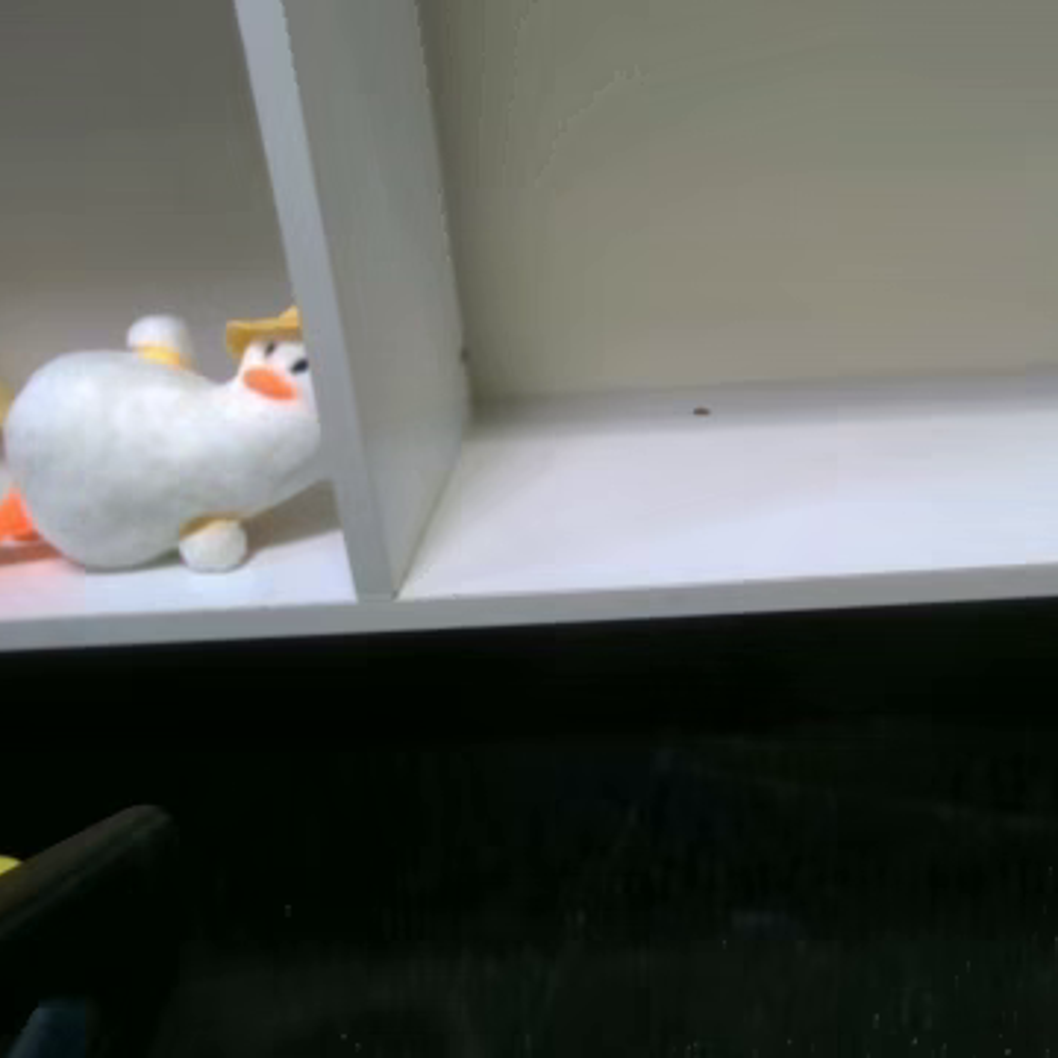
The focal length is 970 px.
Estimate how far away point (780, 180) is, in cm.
42.1
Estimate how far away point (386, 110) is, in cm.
33.2
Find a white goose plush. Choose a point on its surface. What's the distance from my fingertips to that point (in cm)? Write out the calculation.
Where the fingertips would meet: pixel (647, 834), depth: about 9.9 cm
White goose plush: pixel (154, 454), depth: about 31.4 cm
Forward = object depth - fingertip depth = 31.4 - 9.9 = 21.5 cm
Right of the fingertips: about -16.1 cm
Down from the fingertips: about -5.8 cm
Distance = sqrt(forward^2 + right^2 + down^2) = sqrt(21.5^2 + (-16.1)^2 + (-5.8)^2) = 27.5 cm
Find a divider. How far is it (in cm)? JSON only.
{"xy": [351, 295], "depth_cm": 28.6}
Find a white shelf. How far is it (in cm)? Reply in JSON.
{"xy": [1033, 474], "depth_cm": 36.6}
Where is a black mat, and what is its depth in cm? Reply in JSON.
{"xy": [886, 777], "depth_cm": 35.3}
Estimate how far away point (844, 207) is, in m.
0.426
